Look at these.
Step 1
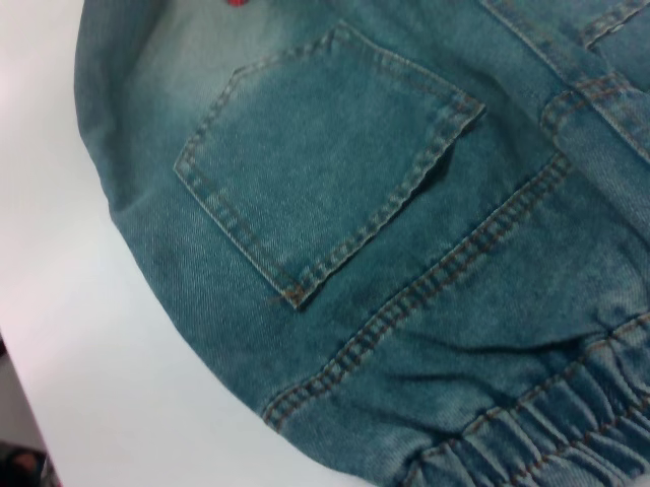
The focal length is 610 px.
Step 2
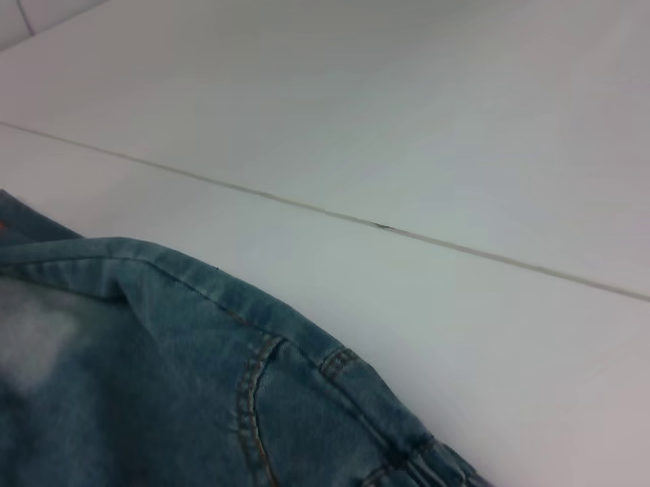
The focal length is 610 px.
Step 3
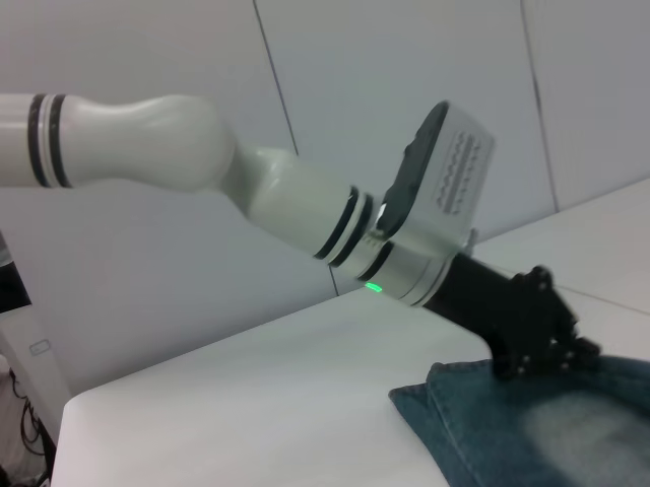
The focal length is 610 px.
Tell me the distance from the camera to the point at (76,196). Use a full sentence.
Seen from the camera, the point at (76,196) lies at a depth of 75.8 cm.

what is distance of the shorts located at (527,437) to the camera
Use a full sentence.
The z-distance from the camera to the shorts located at (527,437) is 46.1 cm.

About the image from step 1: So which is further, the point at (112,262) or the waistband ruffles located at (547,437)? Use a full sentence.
As for the point at (112,262) and the waistband ruffles located at (547,437), the farther away is the point at (112,262).

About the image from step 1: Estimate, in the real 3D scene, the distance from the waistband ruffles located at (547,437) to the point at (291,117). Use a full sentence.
Between the waistband ruffles located at (547,437) and the point at (291,117), the distance is 18.8 cm.

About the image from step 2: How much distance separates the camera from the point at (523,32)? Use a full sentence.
In camera coordinates, the point at (523,32) has a depth of 70.2 cm.

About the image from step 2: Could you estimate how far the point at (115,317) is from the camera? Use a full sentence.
The image puts the point at (115,317) at a depth of 40.4 cm.

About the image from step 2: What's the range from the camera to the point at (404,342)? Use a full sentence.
The z-distance from the camera to the point at (404,342) is 36.5 cm.

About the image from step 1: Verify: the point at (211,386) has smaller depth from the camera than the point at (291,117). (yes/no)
yes

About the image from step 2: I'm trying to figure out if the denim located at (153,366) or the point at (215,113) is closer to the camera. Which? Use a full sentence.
Of the denim located at (153,366) and the point at (215,113), the camera is closer to the denim located at (153,366).

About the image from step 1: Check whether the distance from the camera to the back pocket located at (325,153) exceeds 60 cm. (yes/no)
no

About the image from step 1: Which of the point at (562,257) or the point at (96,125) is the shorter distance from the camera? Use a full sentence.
Of the point at (562,257) and the point at (96,125), nearest the camera position is the point at (562,257).

